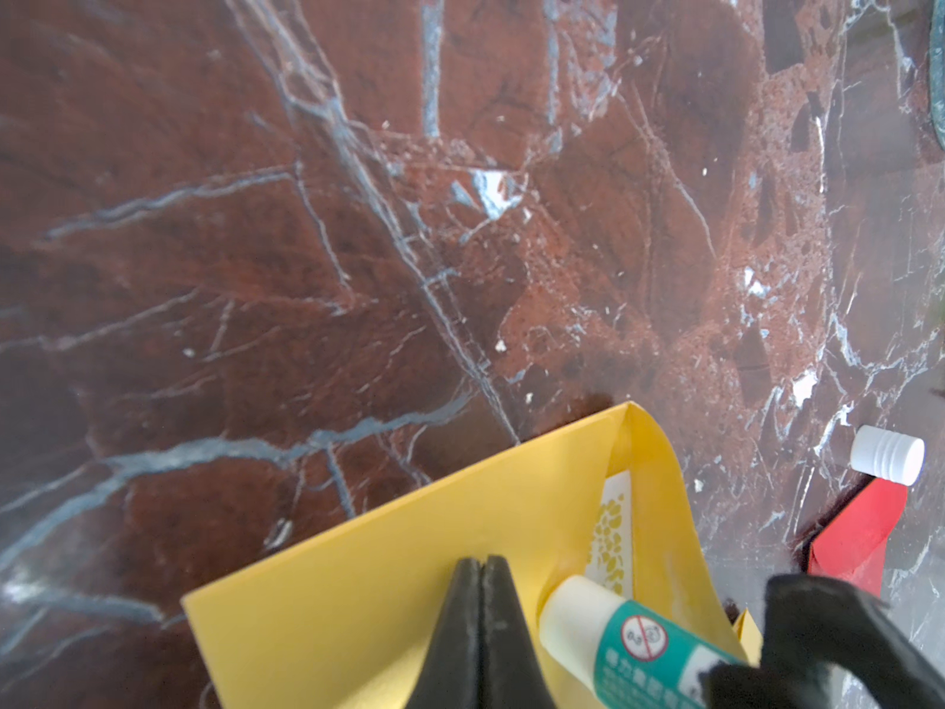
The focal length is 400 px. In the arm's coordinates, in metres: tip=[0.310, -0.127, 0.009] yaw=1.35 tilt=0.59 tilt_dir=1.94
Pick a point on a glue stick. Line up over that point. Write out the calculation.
Glue stick: at (622, 638)
Spot straight below the gripper: (471, 565)
Gap right in the picture ≈ 0.023 m
Gap up in the picture ≈ -0.008 m
Picture right, in the arm's axes = (cos(yaw), sin(yaw)) = (cos(1.35), sin(1.35)) = (0.219, 0.976)
Picture up, in the arm's axes = (-sin(yaw), cos(yaw)) = (-0.976, 0.219)
Move = gap right × picture right + gap up × picture up = 0.023 × (0.219, 0.976) + (-0.008) × (-0.976, 0.219) = (0.013, 0.021) m
New position = tip + move = (0.310, -0.127) + (0.013, 0.021) = (0.323, -0.106) m
Distance to move = √(0.013² + 0.021²) = 0.025 m
Already lined up (within 0.02 m)? 0.025 ≥ 0.02, so no
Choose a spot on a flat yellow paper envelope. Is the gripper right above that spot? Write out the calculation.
Flat yellow paper envelope: at (407, 553)
Spot straight below the gripper: (471, 565)
Gap right in the picture ≈ -0.017 m
Gap up in the picture ≈ 0.012 m
Picture right, in the arm's axes = (cos(yaw), sin(yaw)) = (cos(1.35), sin(1.35)) = (0.219, 0.976)
Picture up, in the arm's axes = (-sin(yaw), cos(yaw)) = (-0.976, 0.219)
Move = gap right × picture right + gap up × picture up = -0.017 × (0.219, 0.976) + 0.012 × (-0.976, 0.219) = (-0.015, -0.014) m
New position = tip + move = (0.310, -0.127) + (-0.015, -0.014) = (0.295, -0.141) m
Distance to move = √((-0.015)² + (-0.014)²) = 0.021 m
Lined up (within 0.02 m)? 0.021 ≥ 0.02, so no
